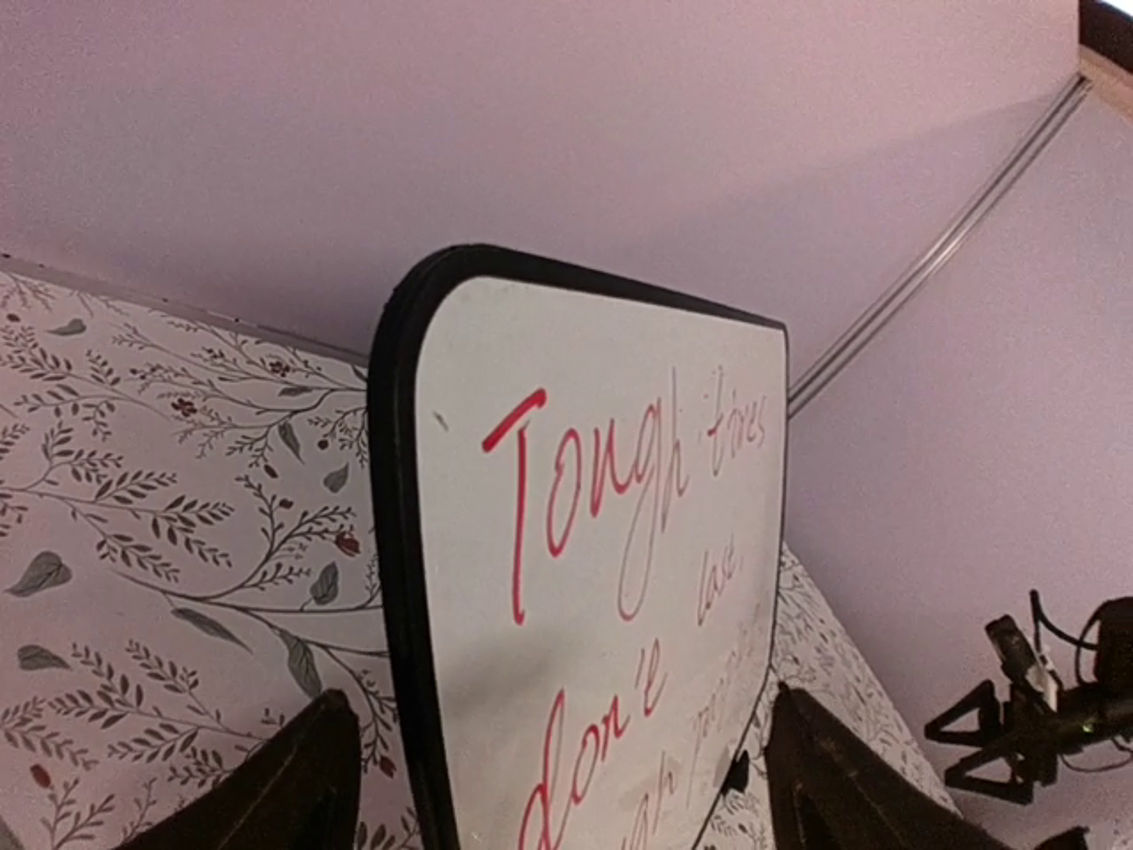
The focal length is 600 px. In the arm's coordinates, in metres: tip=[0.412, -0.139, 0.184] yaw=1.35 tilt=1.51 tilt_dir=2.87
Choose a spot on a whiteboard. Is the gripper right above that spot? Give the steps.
Whiteboard: at (579, 425)
Going straight down, the gripper lands at: (495, 764)
Error right in the picture ≈ -0.013 m, ignoring height (the point only appears right of the landing spot because of the viewpoint)
Error up in the picture ≈ 0.057 m
Picture right, in the arm's axes = (cos(yaw), sin(yaw)) = (cos(1.35), sin(1.35)) = (0.219, 0.976)
Picture up, in the arm's axes = (-sin(yaw), cos(yaw)) = (-0.976, 0.219)
Move = error right × picture right + error up × picture up = -0.013 × (0.219, 0.976) + 0.057 × (-0.976, 0.219) = (-0.058, 0.000) m
Target = tip + move = (0.412, -0.139) + (-0.058, 0.000) = (0.354, -0.139) m
Distance to move = √((-0.058)² + 0.000²) = 0.058 m
Lined up (within 0.02 m)? 0.058 ≥ 0.02, so no
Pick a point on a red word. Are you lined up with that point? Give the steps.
Red word: at (730, 443)
Going straight down, the gripper lands at: (495, 764)
Error right in the picture ≈ 0.090 m
Error up in the picture ≈ 0.169 m
Picture right, in the arm's axes = (cos(yaw), sin(yaw)) = (cos(1.35), sin(1.35)) = (0.219, 0.976)
Picture up, in the arm's axes = (-sin(yaw), cos(yaw)) = (-0.976, 0.219)
Move = error right × picture right + error up × picture up = 0.090 × (0.219, 0.976) + 0.169 × (-0.976, 0.219) = (-0.145, 0.125) m
Target = tip + move = (0.412, -0.139) + (-0.145, 0.125) = (0.267, -0.014) m
Distance to move = √((-0.145)² + 0.125²) = 0.191 m
Lined up (within 0.02 m)? 0.191 ≥ 0.02, so no
